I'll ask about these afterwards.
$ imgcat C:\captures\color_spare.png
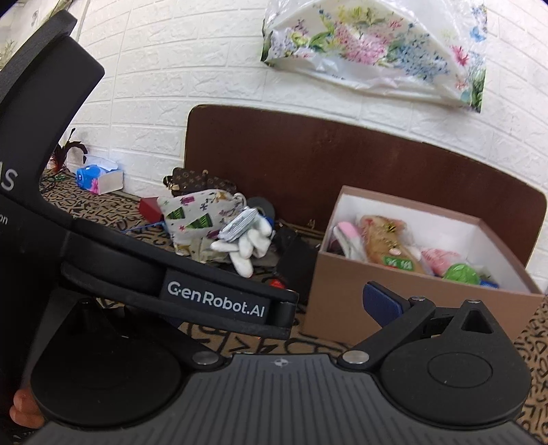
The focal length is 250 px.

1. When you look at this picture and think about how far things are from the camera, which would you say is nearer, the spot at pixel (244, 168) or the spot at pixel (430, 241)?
spot at pixel (430, 241)
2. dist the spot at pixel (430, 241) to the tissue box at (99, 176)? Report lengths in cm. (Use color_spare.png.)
82.7
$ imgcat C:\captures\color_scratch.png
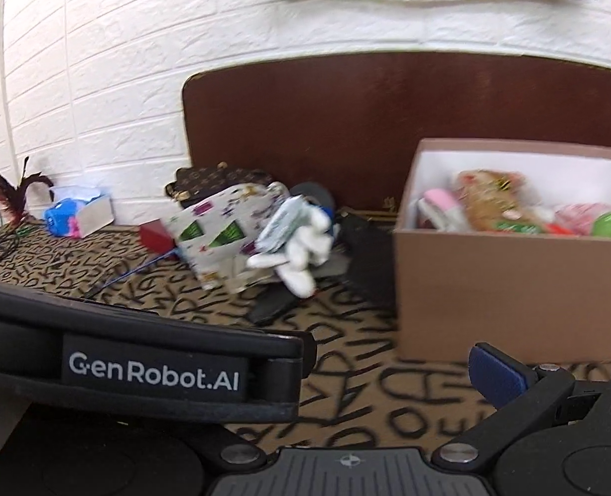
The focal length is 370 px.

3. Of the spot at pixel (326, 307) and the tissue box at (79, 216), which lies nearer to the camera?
spot at pixel (326, 307)
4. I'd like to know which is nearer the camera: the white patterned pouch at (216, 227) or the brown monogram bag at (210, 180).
white patterned pouch
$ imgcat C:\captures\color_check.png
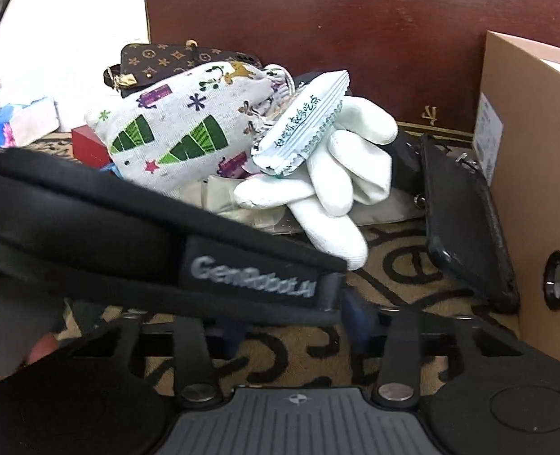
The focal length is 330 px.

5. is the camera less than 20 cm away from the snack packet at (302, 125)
Yes.
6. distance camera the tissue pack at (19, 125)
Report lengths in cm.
39.8
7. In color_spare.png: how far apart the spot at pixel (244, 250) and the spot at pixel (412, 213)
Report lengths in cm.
32.0
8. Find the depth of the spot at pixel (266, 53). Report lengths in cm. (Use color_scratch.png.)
49.5
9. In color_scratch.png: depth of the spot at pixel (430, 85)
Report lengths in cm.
42.3
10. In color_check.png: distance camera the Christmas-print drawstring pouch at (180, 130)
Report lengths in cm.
19.9
